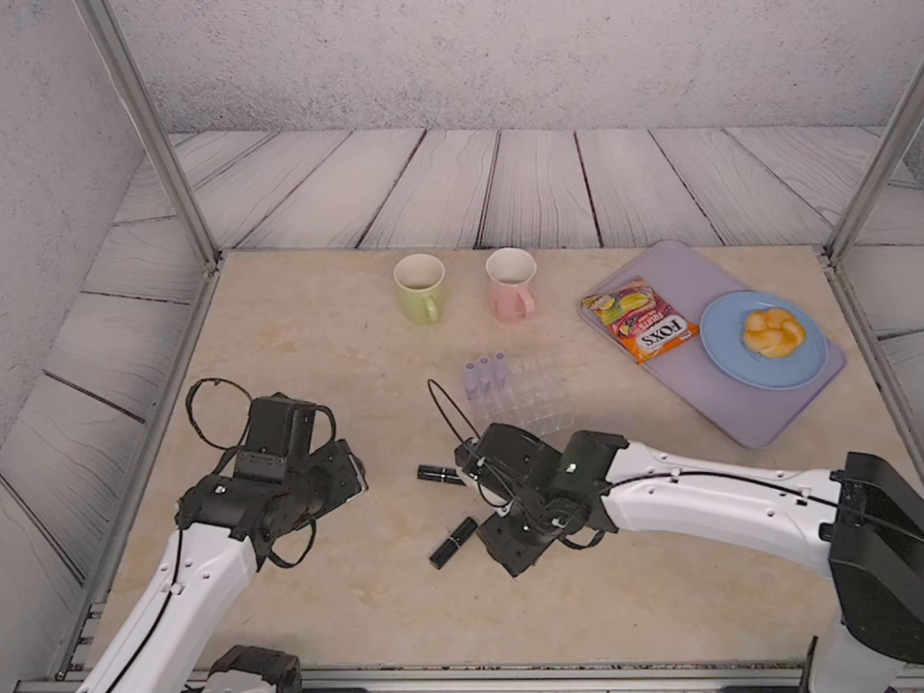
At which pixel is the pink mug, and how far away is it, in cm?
(510, 271), 108.0 cm
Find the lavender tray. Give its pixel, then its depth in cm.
(693, 282), 118.7 cm
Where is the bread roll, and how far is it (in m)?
(773, 334), 1.065 m
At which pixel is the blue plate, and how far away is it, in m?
(721, 333), 1.088 m
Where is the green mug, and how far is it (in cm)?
(419, 276), 108.3 cm
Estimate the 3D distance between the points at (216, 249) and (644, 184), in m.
0.803
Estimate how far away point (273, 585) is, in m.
0.852
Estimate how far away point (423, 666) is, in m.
0.813
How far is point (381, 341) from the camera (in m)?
1.104
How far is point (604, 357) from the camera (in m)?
1.080
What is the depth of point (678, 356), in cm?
106.6
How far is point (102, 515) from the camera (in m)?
0.945
